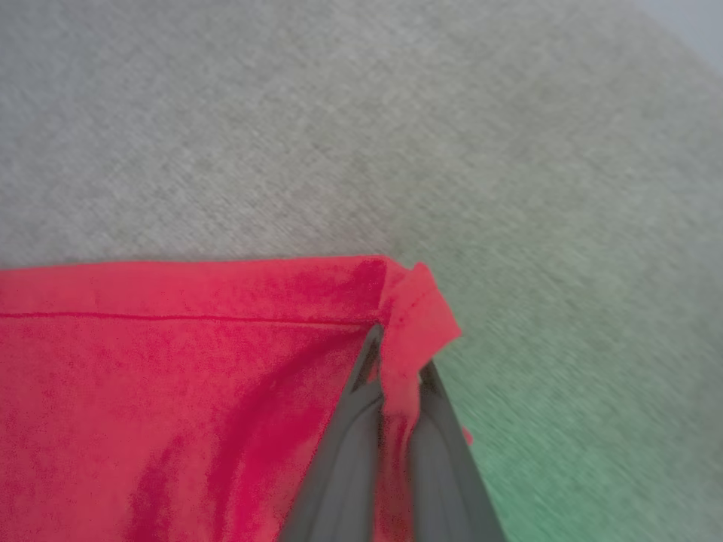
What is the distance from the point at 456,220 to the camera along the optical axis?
0.112m

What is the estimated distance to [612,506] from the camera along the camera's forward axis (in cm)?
10.0

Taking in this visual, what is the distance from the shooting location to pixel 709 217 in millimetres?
113

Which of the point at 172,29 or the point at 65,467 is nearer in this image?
the point at 65,467

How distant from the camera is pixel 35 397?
10.5cm

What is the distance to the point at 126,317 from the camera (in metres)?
0.110

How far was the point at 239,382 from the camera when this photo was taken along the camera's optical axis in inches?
4.14

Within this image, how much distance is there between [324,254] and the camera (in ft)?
0.361

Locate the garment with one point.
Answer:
(419, 309)

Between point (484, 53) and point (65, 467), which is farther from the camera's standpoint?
point (484, 53)

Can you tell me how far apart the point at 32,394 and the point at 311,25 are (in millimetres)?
137

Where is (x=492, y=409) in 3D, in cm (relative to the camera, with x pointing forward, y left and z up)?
(10.4, -3.7, -4.0)

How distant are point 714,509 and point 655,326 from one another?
0.057m

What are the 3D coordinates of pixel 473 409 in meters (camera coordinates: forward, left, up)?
(0.104, -0.032, -0.039)

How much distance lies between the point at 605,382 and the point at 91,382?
145 millimetres

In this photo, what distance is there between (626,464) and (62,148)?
192mm

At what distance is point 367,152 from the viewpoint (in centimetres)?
11.5
